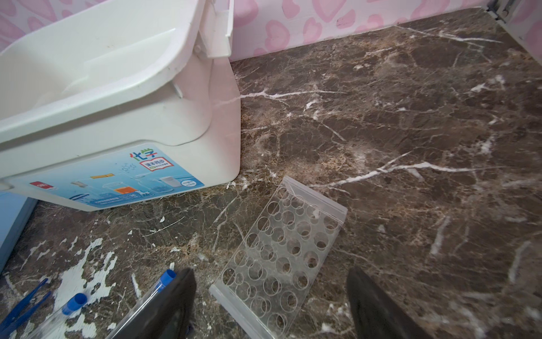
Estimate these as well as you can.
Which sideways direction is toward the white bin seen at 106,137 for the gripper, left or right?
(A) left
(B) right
A
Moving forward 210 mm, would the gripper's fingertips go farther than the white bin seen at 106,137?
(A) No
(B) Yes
B
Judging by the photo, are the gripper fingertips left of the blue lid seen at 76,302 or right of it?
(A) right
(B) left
A
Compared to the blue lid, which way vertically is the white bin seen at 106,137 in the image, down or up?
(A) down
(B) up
B
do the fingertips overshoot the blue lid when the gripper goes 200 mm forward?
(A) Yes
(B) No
A
